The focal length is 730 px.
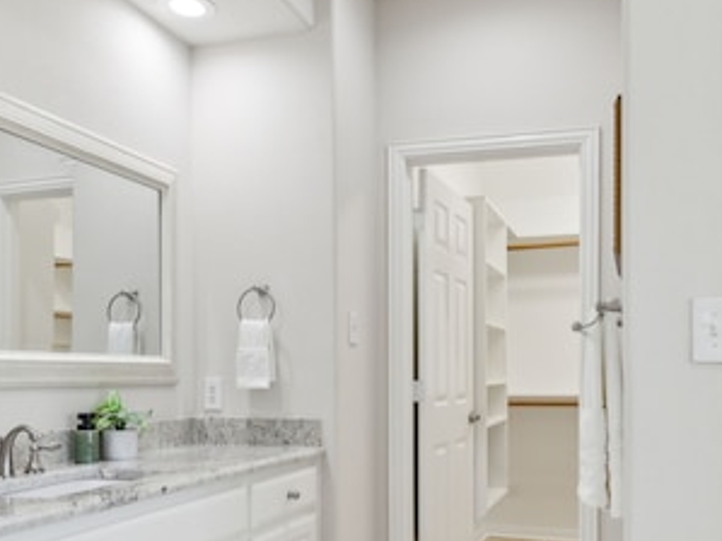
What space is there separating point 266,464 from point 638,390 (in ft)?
4.06

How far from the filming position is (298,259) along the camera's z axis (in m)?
2.76

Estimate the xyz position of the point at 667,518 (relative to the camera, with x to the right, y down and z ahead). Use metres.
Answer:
(0.59, 0.47, 1.30)

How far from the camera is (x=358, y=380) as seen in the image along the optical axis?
2.84 metres

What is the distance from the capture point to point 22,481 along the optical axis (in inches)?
75.7

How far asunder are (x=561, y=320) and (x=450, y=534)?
206 cm

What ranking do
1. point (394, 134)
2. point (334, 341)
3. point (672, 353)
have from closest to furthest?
point (672, 353) → point (334, 341) → point (394, 134)

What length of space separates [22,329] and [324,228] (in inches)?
41.3

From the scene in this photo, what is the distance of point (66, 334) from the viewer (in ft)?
7.71

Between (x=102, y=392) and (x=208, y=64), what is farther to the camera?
(x=208, y=64)

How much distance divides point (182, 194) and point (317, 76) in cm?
68

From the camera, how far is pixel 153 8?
2.76 metres

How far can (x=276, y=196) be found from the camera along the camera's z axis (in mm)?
2835

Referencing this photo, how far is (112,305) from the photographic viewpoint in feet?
8.36

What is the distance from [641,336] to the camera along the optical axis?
1.35m

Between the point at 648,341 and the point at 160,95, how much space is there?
2.12 metres

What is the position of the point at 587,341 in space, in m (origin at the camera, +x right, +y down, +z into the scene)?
(0.63, 0.20, 1.95)

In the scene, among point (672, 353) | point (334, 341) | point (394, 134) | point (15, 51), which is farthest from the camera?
point (394, 134)

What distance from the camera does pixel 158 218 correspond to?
280 centimetres

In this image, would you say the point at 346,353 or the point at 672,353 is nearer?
the point at 672,353

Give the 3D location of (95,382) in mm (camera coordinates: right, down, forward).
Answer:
(-845, 372, 2403)

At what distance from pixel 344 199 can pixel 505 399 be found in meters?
2.38
